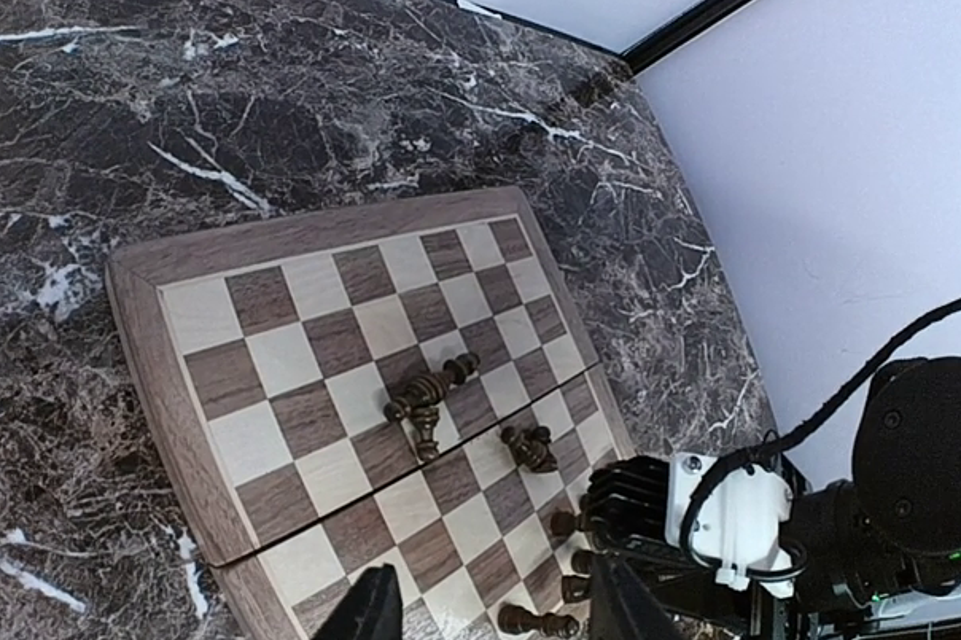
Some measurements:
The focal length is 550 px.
The side offset from the fingertips to the small pawn seen at (571, 586) works out to 2 in to the right.
The distance from the fingertips to the tiny dark brown chessman seen at (516, 621) is 8 in.
In the pointing direction, the distance still to close between the jaws and the small pawn seen at (571, 586) is 5 in.
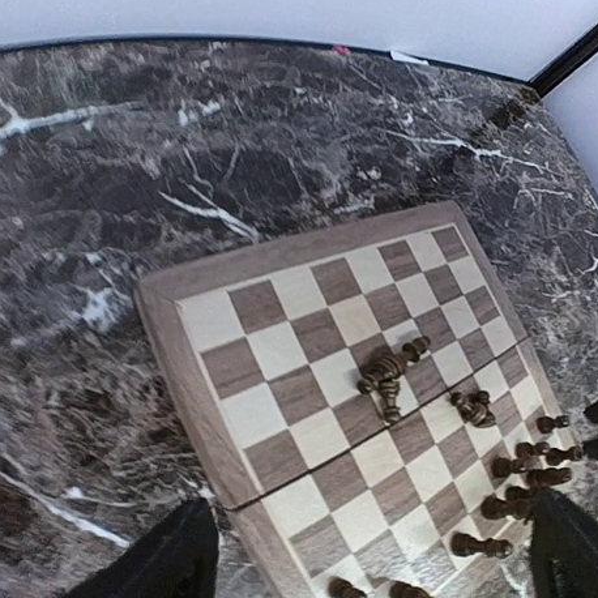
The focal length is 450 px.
The side offset from the fingertips to the tiny dark brown chessman seen at (547, 424) works out to 6 in to the right.
The distance from the fingertips to the board seen at (265, 330) is 7 in.
In the pointing direction, the distance still to close between the jaws and the tiny dark brown chessman seen at (547, 424) is 8 in.
